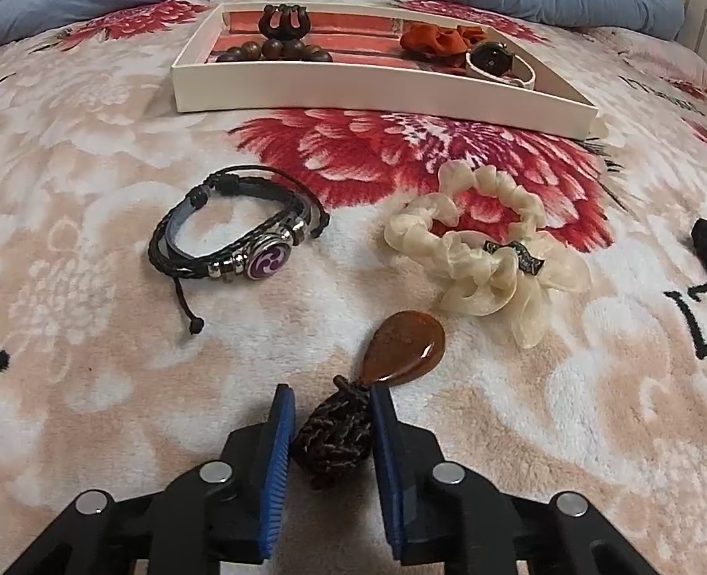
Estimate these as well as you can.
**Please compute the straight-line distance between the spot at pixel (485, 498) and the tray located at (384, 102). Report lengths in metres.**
0.256 m

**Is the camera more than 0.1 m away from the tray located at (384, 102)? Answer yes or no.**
yes

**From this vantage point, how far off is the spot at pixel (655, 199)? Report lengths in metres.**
0.258 m

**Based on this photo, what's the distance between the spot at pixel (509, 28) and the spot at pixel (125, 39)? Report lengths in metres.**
0.618 m

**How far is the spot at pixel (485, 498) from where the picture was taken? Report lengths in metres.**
0.066 m

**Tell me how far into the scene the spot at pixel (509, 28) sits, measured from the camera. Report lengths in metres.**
0.587 m

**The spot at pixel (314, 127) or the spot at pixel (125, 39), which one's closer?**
the spot at pixel (314, 127)

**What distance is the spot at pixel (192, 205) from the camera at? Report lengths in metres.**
0.175 m

